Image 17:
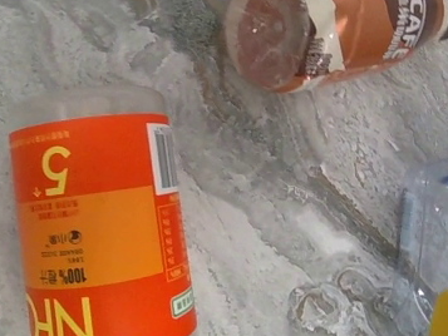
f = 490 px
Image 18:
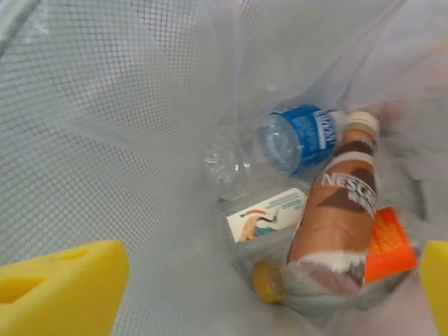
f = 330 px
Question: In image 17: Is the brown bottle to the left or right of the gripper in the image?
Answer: Right.

